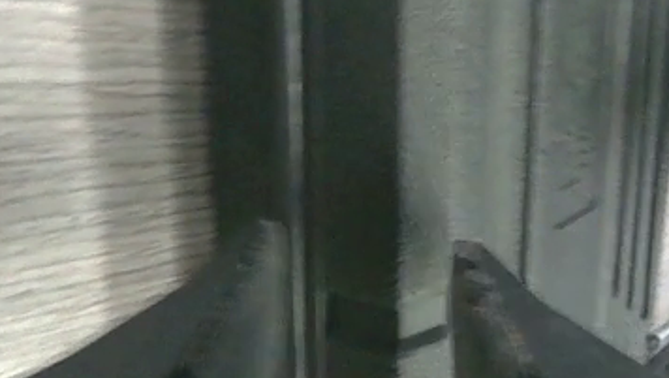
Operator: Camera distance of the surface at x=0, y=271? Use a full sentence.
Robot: The surface at x=0, y=271 lies at roughly 6.4 inches from the camera.
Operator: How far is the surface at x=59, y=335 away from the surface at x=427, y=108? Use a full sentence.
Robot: The actual distance between the surface at x=59, y=335 and the surface at x=427, y=108 is close to 3.6 inches.
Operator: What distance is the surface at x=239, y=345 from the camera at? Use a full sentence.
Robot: From the viewpoint of this photo, the surface at x=239, y=345 is 4.1 inches away.
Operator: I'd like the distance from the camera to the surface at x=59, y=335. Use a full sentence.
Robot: The estimated depth of the surface at x=59, y=335 from the camera is 6.9 inches.
